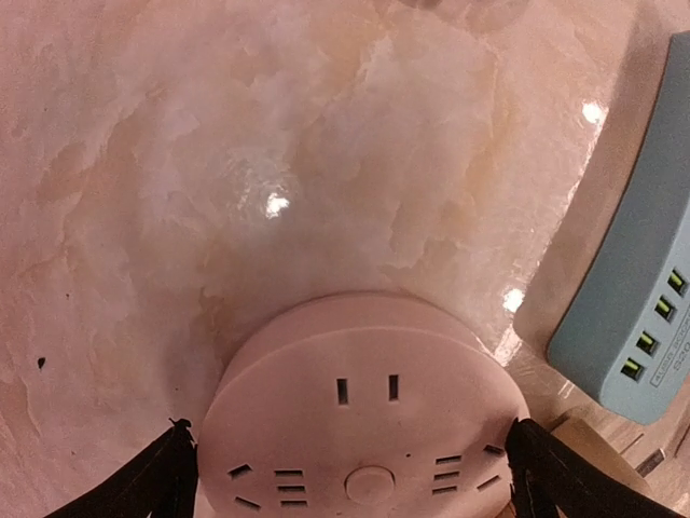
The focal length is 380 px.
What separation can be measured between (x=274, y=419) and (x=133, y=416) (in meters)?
0.072

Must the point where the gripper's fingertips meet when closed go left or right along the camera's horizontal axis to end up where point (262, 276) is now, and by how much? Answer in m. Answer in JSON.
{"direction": "left", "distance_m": 0.026}

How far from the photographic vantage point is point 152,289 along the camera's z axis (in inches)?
4.41

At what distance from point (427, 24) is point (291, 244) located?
8.1 centimetres

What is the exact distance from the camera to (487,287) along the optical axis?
11.7 centimetres

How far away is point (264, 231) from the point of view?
11.1 cm

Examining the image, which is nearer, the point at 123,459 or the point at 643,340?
the point at 643,340

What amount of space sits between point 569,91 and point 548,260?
0.059 meters

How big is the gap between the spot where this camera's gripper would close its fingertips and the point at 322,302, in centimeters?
4.2

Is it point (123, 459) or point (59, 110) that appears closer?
point (59, 110)

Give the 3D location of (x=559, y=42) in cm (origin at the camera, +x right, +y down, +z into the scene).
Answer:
(7.4, -7.5, 10.3)

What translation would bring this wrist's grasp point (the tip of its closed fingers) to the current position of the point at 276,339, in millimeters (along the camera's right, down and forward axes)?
(-19, -30, 1)

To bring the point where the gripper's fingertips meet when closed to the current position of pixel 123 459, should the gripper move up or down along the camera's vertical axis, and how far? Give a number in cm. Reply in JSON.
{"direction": "down", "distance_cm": 3.2}

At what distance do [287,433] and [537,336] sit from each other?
90 millimetres

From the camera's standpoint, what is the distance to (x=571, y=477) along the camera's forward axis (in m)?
0.060

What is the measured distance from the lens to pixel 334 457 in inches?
3.62

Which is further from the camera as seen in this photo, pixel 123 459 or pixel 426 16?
pixel 123 459

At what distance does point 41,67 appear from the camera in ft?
0.312

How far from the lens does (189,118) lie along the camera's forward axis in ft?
0.338

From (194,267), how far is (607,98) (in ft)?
0.505

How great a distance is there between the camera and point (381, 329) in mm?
89

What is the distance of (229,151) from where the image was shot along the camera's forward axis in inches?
4.16

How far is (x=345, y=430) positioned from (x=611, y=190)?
0.394 feet

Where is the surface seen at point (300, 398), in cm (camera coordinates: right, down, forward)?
(-1.1, 3.4, 8.9)

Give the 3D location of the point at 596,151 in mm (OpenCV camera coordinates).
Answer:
(88, -38, 110)
